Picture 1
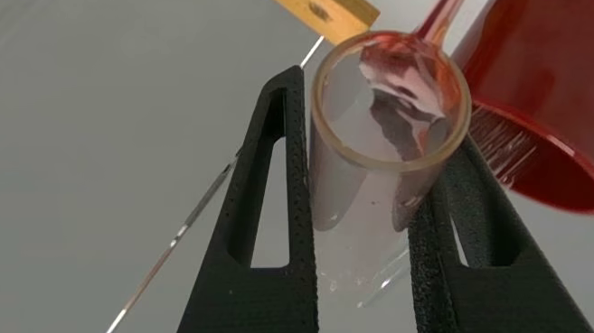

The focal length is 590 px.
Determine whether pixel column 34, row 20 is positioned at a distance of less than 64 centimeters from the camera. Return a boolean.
True
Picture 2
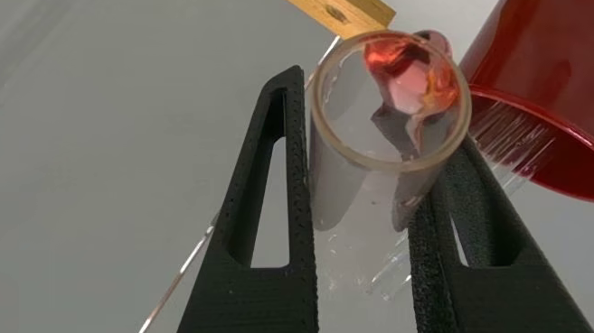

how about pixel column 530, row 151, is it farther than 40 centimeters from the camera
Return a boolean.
False
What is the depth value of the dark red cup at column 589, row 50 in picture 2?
Roughly 19.9 centimeters.
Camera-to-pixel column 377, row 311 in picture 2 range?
44.5 centimeters from the camera.
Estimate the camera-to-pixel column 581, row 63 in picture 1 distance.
Roughly 19.5 centimeters.
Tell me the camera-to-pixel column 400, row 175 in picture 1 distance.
Approximately 8.9 centimeters.
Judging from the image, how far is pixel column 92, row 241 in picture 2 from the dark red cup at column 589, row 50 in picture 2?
Close to 33.5 centimeters.
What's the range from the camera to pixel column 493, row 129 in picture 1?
Close to 25.0 centimeters.
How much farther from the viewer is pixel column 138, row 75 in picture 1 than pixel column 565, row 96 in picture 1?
It's 21.2 centimeters farther away.
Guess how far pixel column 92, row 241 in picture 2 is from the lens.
Its depth is about 41.1 centimeters.
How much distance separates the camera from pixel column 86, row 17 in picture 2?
About 40.4 centimeters.
